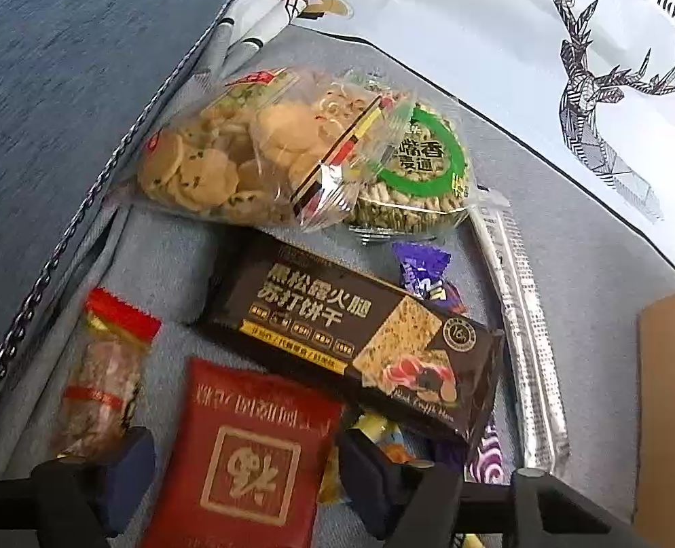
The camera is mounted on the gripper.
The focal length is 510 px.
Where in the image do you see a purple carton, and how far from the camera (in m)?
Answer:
I can't answer that: there isn't a purple carton in the photo.
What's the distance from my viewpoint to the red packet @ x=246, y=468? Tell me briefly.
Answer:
Depth: 0.154 meters.
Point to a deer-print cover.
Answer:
x=501, y=0
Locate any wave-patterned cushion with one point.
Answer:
This photo doesn't show any wave-patterned cushion.
